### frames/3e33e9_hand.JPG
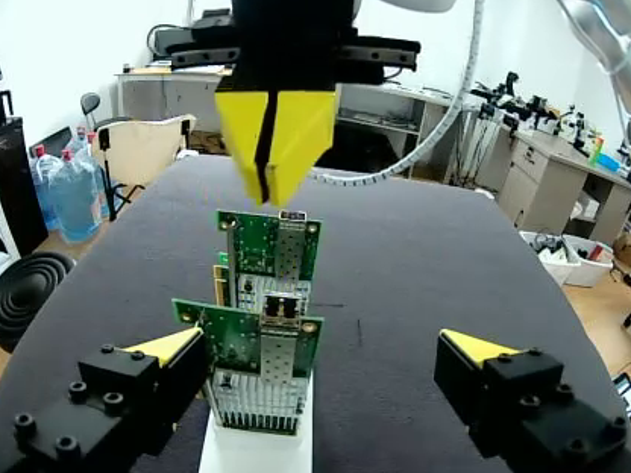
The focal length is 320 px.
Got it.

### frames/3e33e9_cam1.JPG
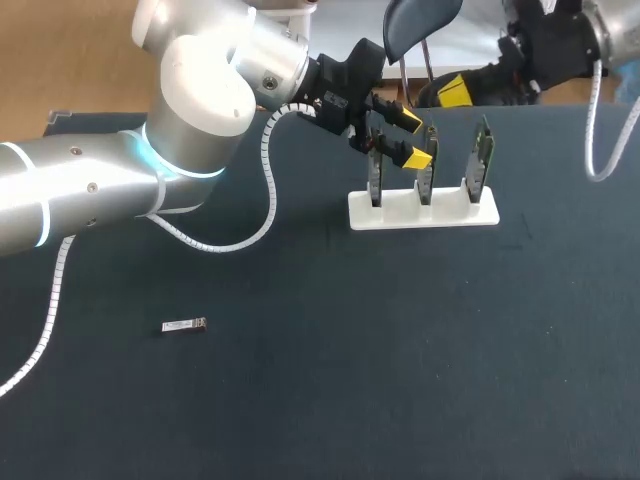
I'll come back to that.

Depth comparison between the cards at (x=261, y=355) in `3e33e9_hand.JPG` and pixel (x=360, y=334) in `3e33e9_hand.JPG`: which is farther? Pixel (x=360, y=334) in `3e33e9_hand.JPG`
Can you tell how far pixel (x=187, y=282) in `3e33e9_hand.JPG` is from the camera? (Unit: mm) 335 millimetres
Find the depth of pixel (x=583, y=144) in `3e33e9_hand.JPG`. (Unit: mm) 2021 millimetres
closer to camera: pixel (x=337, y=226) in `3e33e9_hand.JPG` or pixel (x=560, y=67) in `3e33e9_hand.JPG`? Pixel (x=337, y=226) in `3e33e9_hand.JPG`
